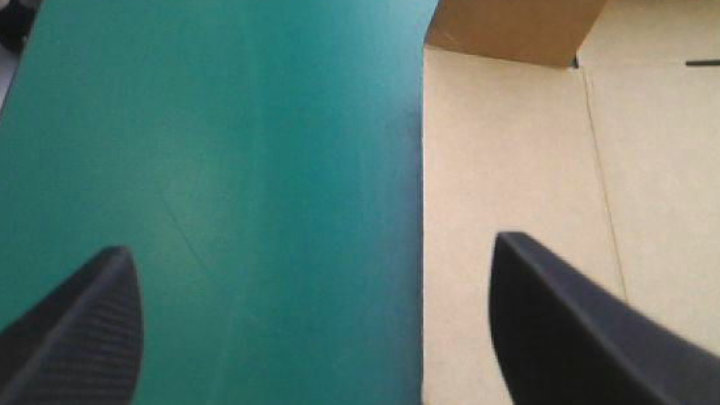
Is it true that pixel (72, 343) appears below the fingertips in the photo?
Yes.
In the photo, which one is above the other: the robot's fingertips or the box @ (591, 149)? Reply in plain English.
In the photo, the box @ (591, 149) is above the robot's fingertips.
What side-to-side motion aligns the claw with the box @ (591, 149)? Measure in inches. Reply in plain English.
6.2 in right to line up with the box.
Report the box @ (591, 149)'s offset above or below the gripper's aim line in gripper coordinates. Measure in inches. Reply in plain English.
Move the gripper 2.8 in down.
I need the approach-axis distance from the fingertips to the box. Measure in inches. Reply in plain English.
Roughly 8.9 in.
